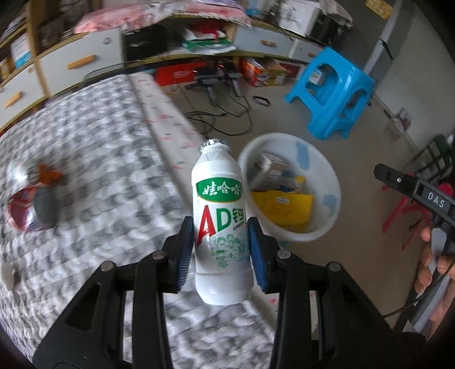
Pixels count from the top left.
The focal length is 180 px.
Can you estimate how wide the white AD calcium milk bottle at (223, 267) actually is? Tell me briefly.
I'd put it at 0.033 meters.

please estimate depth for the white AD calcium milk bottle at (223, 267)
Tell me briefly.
Around 0.090 meters.

